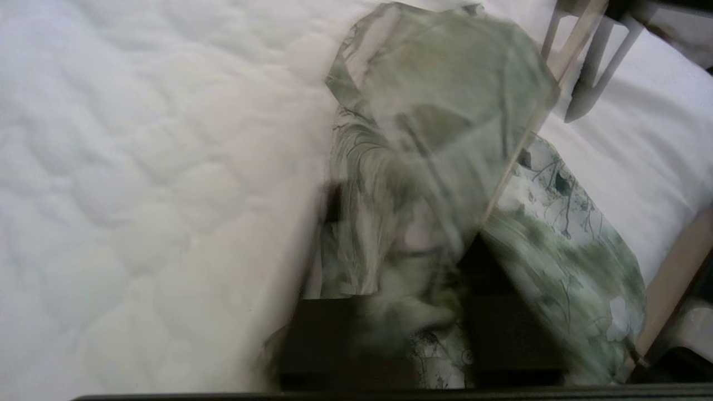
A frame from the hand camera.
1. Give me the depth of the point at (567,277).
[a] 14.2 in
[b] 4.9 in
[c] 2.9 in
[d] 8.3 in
[a] 14.2 in
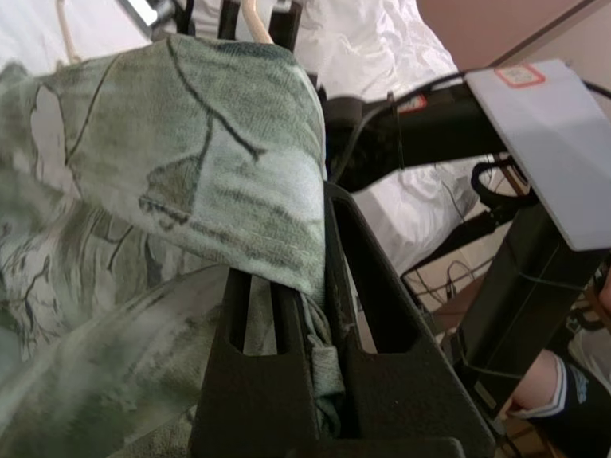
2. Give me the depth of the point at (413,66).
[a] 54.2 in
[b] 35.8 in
[a] 54.2 in
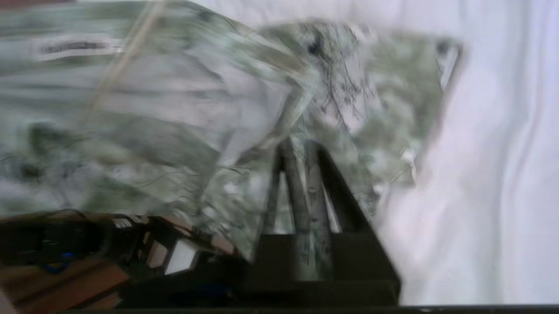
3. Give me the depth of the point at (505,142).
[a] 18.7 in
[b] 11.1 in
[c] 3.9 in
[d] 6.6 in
[b] 11.1 in
